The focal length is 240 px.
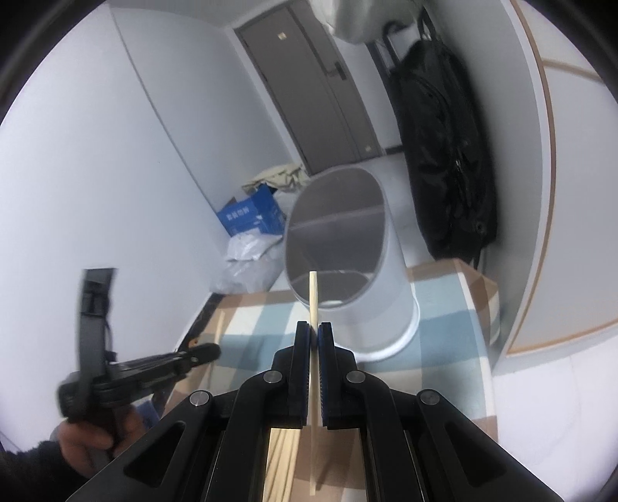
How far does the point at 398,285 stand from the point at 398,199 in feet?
4.353

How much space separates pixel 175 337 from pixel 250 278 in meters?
0.497

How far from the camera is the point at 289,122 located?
2190 mm

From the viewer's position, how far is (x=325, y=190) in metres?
0.239

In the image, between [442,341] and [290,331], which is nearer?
[442,341]

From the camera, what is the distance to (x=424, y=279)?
0.297 m

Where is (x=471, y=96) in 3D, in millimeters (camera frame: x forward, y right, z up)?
(249, 260, 281)

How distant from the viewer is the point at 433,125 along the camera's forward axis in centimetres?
27.9

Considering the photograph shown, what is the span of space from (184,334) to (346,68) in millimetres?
2505

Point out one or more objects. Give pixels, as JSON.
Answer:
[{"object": "white holder", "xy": [349, 266]}]

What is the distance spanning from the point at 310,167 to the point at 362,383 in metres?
2.683

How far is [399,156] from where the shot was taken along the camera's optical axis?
1992 mm

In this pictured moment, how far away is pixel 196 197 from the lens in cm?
123.6

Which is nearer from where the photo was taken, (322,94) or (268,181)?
(268,181)

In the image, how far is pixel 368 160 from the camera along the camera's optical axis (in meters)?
2.219

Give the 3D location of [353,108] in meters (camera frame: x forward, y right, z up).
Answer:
(1.940, 0.395, 1.559)

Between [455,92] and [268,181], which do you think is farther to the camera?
[268,181]

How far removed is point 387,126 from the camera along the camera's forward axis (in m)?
1.970
